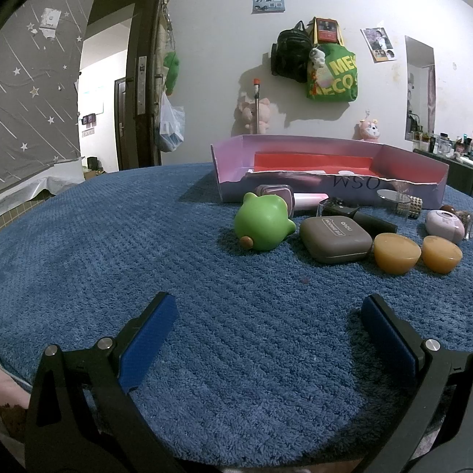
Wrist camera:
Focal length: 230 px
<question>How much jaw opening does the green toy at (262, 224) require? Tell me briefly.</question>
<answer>In reality, the green toy at (262, 224) is 47 millimeters wide.</answer>
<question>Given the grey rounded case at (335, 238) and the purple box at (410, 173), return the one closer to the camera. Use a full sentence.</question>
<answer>Of the grey rounded case at (335, 238) and the purple box at (410, 173), the shallower in depth is the grey rounded case.</answer>
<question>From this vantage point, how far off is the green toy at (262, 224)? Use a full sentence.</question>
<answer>Seen from the camera, the green toy at (262, 224) lies at a depth of 155 millimeters.</answer>
